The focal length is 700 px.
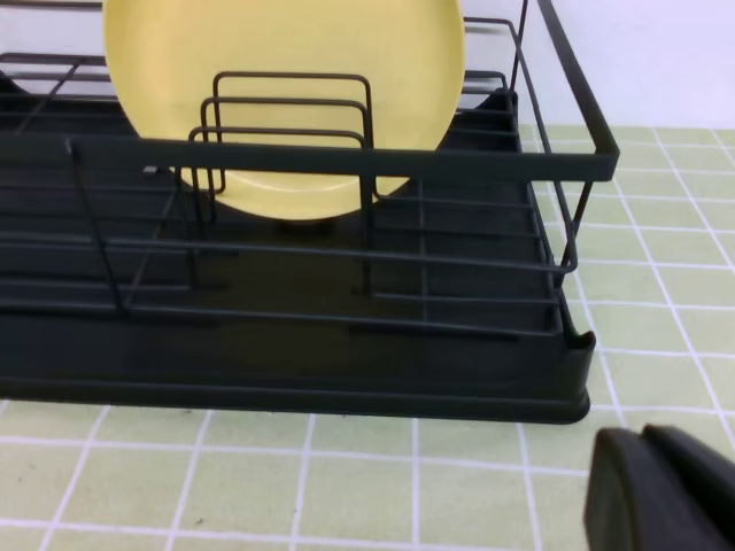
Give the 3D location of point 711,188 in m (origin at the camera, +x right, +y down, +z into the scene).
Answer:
(0.261, -0.079, 0.517)

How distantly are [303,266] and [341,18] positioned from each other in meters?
0.141

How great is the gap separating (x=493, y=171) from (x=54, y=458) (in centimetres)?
22.9

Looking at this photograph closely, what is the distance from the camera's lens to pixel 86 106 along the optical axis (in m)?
0.556

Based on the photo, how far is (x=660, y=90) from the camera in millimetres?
573

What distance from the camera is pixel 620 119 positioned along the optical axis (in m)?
0.592

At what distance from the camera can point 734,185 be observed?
1.705 feet

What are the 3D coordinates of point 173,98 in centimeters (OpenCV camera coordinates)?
(-10.3, -11.3, 40.0)

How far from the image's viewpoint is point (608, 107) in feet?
1.920

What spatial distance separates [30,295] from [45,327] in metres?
0.029

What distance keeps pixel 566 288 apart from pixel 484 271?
5.4cm

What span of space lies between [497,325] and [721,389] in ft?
0.383

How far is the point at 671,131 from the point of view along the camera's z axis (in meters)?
0.585

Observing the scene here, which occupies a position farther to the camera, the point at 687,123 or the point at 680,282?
the point at 687,123

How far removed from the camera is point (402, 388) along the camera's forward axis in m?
0.339

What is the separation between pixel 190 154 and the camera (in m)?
0.285

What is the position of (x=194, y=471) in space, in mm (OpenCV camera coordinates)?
(-71, 78, 312)

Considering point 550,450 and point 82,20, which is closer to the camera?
point 550,450

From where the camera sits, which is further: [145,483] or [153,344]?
[153,344]

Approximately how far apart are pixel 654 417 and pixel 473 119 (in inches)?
11.37

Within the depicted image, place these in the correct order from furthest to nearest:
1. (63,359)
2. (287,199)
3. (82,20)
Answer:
1. (82,20)
2. (287,199)
3. (63,359)

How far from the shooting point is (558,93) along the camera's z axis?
58.2 centimetres

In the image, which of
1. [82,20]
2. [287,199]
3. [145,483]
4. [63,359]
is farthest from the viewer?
[82,20]
